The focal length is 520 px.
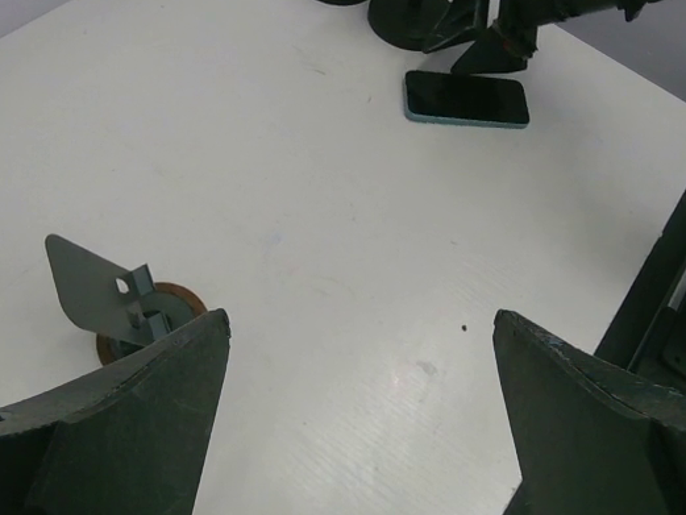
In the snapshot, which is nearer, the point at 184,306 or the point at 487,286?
the point at 184,306

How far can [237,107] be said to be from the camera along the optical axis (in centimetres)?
56.6

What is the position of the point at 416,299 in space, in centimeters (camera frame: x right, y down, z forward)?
(6.9, 3.9, 48.1)

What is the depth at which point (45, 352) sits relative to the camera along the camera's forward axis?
43.2 centimetres

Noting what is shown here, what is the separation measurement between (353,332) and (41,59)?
0.452 m

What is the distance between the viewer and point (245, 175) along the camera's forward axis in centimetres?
52.7

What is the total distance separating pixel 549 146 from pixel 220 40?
0.400m

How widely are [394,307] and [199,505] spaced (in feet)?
0.743

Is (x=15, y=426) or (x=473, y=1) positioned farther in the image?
(x=473, y=1)

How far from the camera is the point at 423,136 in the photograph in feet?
1.871

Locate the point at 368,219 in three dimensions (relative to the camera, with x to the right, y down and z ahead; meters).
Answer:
(0.025, -0.038, 0.516)

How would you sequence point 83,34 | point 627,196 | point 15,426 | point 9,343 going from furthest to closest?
1. point 83,34
2. point 627,196
3. point 9,343
4. point 15,426

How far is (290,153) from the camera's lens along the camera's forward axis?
54.4cm

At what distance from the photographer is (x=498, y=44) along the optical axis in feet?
1.823

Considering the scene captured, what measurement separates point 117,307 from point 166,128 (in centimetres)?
25.1

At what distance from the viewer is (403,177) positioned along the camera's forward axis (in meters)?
0.543

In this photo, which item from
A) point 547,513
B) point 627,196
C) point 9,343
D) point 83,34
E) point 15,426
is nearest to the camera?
point 15,426

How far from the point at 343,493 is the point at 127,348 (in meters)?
0.209

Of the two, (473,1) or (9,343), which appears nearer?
(9,343)

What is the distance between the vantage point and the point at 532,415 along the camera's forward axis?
0.114 meters

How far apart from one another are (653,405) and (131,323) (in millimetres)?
350

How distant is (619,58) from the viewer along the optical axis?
0.705m

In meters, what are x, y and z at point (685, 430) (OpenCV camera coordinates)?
(0.043, 0.022, 0.062)
